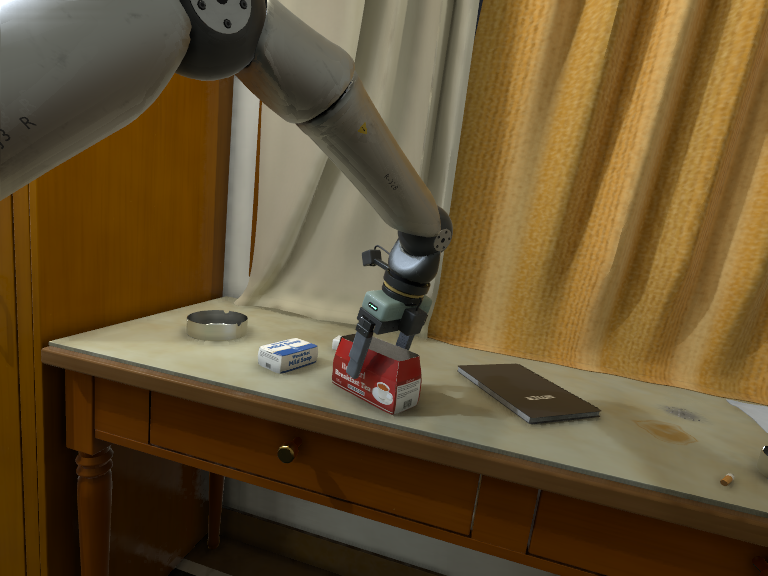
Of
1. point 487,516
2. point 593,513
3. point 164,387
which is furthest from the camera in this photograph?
point 164,387

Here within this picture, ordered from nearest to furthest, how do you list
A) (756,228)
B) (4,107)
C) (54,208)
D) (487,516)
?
(4,107)
(487,516)
(54,208)
(756,228)

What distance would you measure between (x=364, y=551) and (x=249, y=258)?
2.993 feet

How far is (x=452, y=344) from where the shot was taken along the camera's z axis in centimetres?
97.2

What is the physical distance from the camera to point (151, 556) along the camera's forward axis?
1.07 m

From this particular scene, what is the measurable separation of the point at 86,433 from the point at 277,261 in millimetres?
518

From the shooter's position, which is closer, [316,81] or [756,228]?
[316,81]

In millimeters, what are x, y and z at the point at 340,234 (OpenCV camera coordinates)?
(-107, -131, 997)

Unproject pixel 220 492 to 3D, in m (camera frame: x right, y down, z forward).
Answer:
(-0.490, 0.612, 1.217)

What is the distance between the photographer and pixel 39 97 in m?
0.23

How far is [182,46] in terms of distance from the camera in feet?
0.87

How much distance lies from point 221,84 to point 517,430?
3.457ft

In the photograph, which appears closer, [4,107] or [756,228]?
[4,107]

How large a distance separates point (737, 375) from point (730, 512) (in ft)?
1.72

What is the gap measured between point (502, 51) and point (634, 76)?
0.891 feet

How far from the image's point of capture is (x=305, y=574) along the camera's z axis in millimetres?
1200

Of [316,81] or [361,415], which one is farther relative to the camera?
[361,415]

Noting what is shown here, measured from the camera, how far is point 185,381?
24.99 inches

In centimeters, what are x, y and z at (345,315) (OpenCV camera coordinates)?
(-9.6, 6.8, 101.1)

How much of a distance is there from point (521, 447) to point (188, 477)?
1.02m

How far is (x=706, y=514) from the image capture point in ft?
1.54

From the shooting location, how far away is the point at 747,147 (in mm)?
804

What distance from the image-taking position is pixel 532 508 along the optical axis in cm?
56.2
